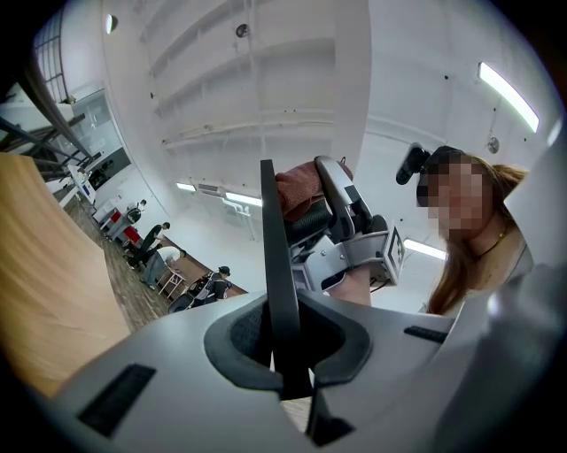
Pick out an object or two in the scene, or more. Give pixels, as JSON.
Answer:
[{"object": "cloth", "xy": [304, 190]}]

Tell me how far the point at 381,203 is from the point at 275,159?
2274 millimetres

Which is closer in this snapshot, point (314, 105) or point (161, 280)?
point (314, 105)

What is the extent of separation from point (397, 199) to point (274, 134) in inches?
102.15

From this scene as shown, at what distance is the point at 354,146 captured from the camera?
2.594 feet

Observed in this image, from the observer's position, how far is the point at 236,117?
2.224 meters

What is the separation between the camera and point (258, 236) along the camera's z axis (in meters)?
4.034

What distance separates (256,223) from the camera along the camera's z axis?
3.852 m

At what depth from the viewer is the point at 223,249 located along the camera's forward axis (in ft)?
12.930

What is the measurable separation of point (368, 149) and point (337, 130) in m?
1.511

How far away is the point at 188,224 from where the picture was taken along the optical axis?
4620 mm

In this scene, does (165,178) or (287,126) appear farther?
(165,178)

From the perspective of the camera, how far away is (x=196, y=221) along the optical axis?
184.48 inches

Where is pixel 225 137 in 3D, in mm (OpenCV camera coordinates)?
(-1285, -1983, 2609)

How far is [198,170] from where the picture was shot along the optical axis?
3783 mm

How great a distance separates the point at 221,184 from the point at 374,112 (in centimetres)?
397.7

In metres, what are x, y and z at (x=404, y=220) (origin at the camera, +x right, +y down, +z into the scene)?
(2.495, -0.075, 2.179)

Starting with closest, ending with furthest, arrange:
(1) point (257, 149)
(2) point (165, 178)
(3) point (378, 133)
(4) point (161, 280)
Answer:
1. (3) point (378, 133)
2. (1) point (257, 149)
3. (4) point (161, 280)
4. (2) point (165, 178)
